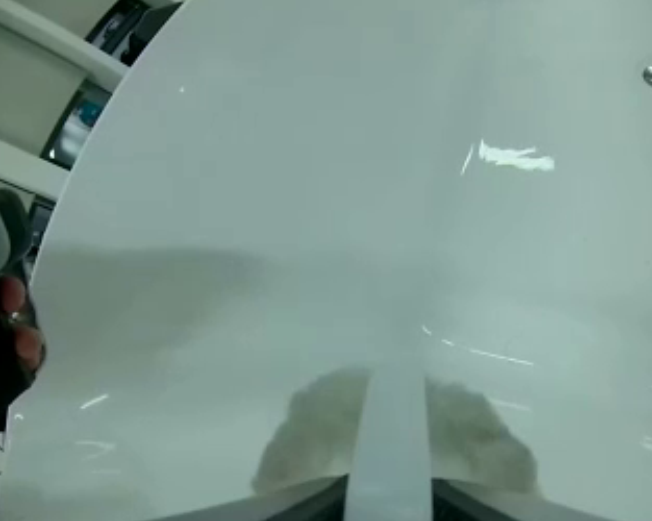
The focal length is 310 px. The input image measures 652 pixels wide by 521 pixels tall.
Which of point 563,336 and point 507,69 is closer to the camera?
point 563,336

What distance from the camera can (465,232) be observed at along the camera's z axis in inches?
17.15

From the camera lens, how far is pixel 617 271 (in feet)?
0.931

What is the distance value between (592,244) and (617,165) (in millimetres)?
137

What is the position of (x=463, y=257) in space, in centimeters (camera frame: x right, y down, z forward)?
(19.2, -0.9, 42.0)

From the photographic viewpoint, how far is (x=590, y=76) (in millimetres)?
410

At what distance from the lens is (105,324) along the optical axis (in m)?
0.260

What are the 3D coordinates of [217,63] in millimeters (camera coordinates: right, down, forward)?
(-120, -209, 325)

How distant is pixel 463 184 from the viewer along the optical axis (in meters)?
0.469

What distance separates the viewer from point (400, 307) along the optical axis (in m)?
0.395

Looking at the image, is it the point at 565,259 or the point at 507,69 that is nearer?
the point at 565,259

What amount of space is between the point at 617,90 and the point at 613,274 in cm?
33.8

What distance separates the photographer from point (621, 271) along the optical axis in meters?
0.280

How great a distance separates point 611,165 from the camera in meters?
0.337

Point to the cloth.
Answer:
(465, 426)

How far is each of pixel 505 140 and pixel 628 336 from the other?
367mm

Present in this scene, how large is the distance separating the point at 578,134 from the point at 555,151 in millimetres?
49

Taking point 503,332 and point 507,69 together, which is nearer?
point 503,332
